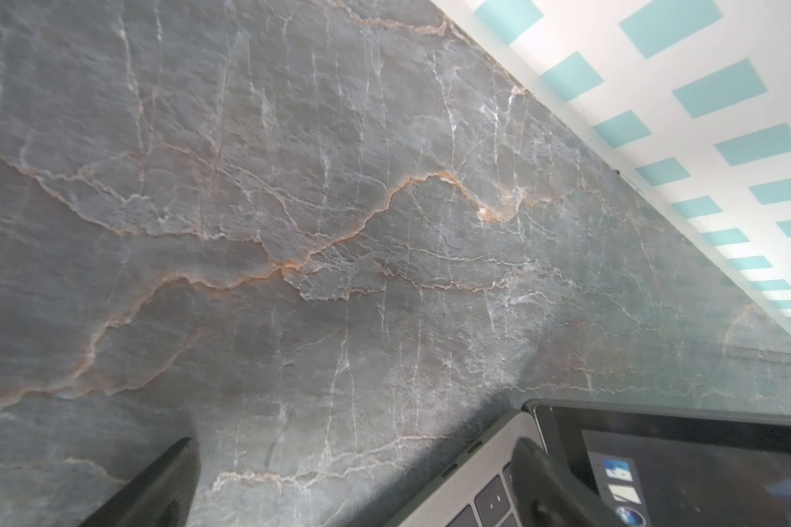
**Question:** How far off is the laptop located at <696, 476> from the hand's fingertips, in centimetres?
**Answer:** 12.8 centimetres

